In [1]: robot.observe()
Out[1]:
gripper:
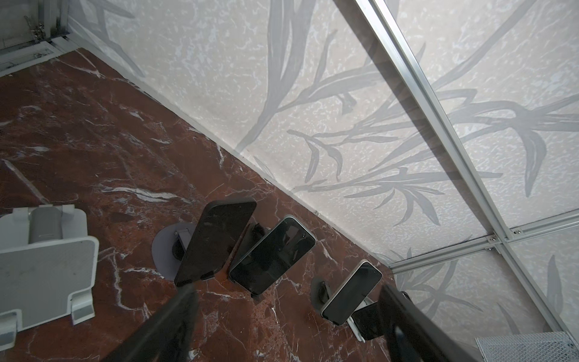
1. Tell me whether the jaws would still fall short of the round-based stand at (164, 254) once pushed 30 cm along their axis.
No
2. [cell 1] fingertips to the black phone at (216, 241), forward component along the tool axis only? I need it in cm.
14.3 cm
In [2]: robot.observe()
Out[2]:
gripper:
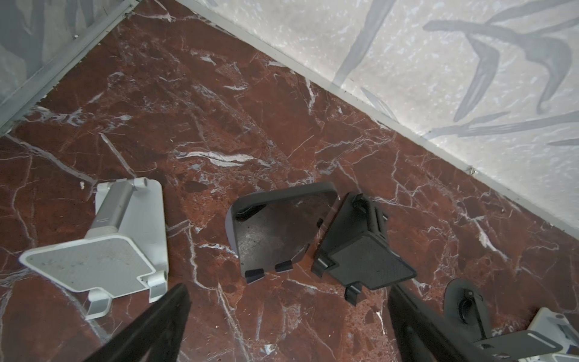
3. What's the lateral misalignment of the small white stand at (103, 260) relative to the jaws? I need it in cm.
Left: 14.8 cm
